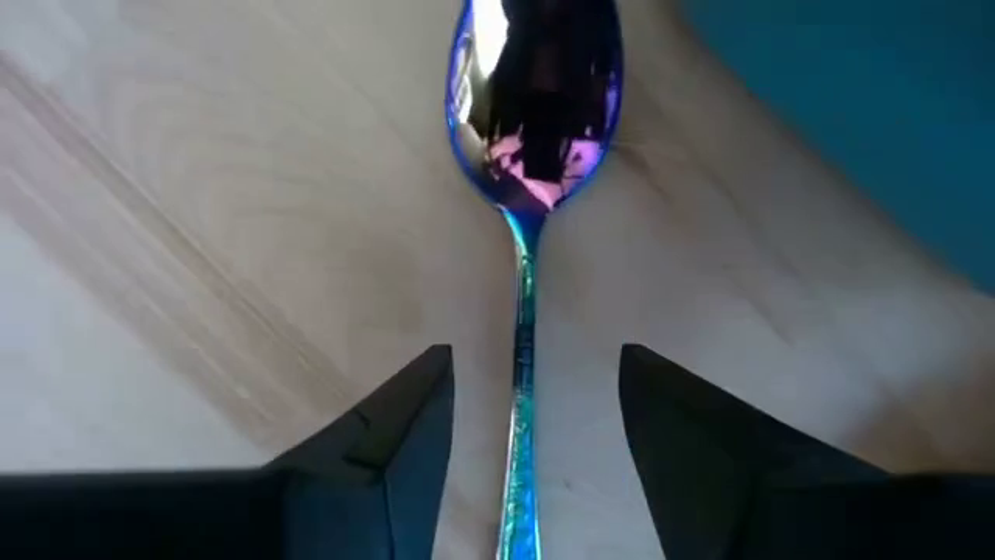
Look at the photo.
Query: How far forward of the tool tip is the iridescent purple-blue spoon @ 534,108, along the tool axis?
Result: The iridescent purple-blue spoon @ 534,108 is 1.0 cm ahead.
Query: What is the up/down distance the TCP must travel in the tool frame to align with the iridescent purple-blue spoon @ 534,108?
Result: You need 5.2 cm up.
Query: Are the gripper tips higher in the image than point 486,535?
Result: Yes.
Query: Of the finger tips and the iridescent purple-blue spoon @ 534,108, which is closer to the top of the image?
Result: The iridescent purple-blue spoon @ 534,108 is nearer the top of the image than the finger tips.
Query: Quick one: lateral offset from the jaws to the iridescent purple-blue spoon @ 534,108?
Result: Approximately 0.3 cm to the left.
